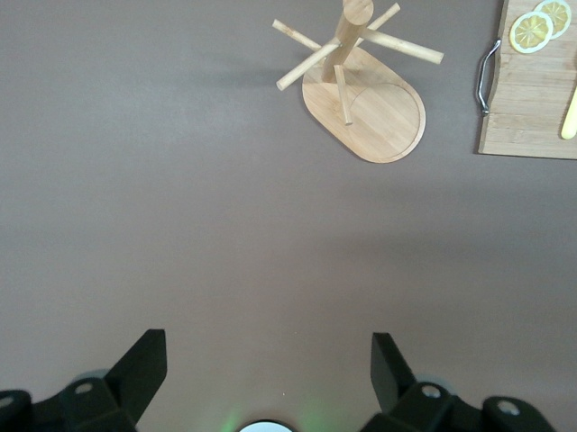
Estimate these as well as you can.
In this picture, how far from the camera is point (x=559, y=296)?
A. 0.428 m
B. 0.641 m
B
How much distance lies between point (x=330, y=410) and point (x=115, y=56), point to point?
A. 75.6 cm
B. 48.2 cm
A
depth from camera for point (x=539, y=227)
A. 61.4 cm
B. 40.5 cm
A
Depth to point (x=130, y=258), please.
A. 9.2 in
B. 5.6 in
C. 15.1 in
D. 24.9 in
D
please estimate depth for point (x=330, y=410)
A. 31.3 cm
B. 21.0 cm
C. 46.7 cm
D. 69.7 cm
D
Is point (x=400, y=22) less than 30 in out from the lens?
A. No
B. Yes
B
